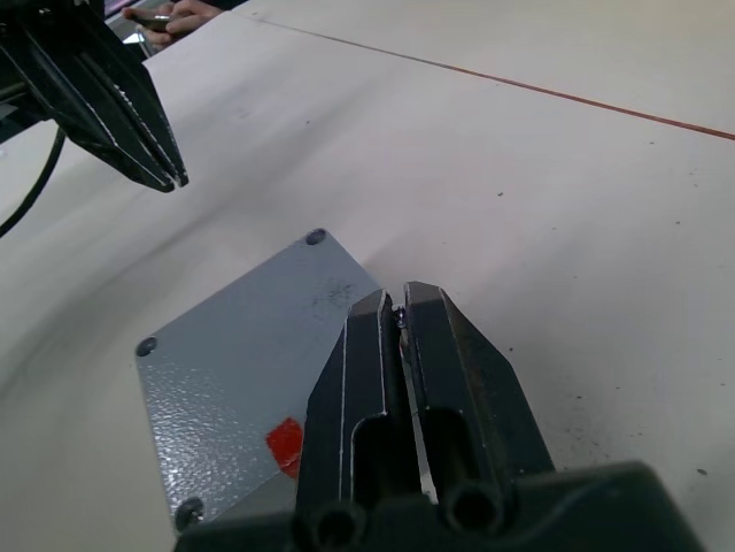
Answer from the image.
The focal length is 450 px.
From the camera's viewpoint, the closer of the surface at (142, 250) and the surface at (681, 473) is the surface at (681, 473).
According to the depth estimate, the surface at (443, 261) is 193 mm from the camera.
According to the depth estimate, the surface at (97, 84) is 137 mm from the camera.
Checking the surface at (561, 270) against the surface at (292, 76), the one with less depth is the surface at (561, 270).
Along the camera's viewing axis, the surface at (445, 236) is 204 mm out.
